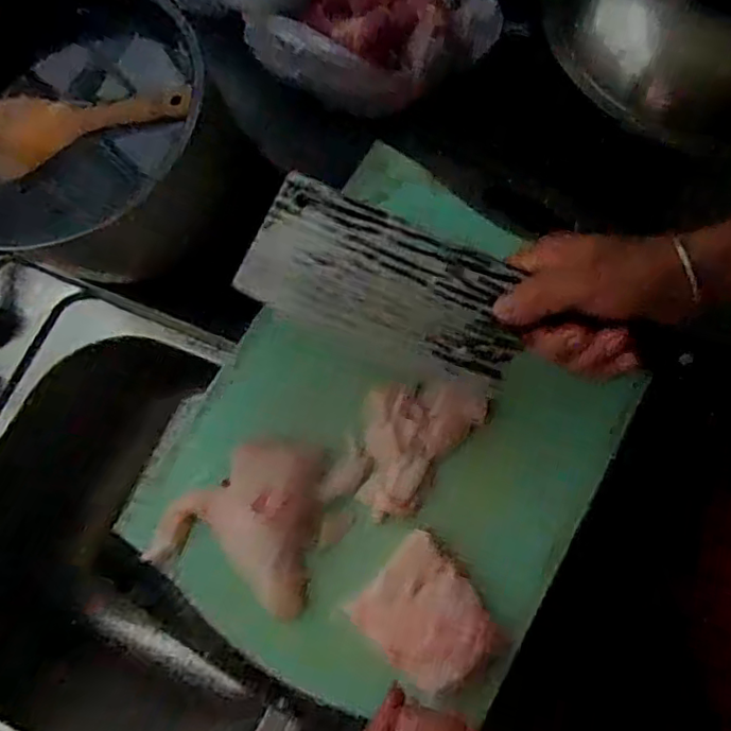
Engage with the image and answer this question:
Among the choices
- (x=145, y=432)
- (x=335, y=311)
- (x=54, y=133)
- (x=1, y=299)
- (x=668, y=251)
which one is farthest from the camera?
(x=145, y=432)

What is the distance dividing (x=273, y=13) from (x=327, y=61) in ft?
0.18

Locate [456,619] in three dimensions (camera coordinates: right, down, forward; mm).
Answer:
(65, 170, 428)

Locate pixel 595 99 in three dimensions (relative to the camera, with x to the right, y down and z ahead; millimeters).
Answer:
(204, -237, 493)

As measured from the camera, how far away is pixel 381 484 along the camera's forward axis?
18.53 inches

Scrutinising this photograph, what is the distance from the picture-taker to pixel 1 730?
0.55 m

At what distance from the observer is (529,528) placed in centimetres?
43.7

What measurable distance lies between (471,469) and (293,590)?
148 mm

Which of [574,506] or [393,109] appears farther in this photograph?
[393,109]

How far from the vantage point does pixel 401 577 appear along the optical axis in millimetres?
446

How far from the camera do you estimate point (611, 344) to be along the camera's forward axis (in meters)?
0.34

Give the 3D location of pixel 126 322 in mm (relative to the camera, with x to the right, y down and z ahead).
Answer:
(-205, -42, 586)

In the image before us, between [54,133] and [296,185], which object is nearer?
[296,185]

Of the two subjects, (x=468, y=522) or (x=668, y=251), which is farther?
(x=468, y=522)

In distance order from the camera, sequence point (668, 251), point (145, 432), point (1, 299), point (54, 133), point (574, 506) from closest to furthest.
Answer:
point (668, 251) → point (574, 506) → point (54, 133) → point (1, 299) → point (145, 432)

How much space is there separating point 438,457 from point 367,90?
30.7 centimetres

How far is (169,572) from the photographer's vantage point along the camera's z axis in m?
0.49

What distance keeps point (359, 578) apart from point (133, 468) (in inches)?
14.78

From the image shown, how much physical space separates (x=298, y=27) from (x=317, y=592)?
0.44 m

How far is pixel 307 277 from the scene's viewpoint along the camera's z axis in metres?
0.39

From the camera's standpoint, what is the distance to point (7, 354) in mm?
596

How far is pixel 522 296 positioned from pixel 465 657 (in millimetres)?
243

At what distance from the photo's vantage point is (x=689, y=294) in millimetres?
321
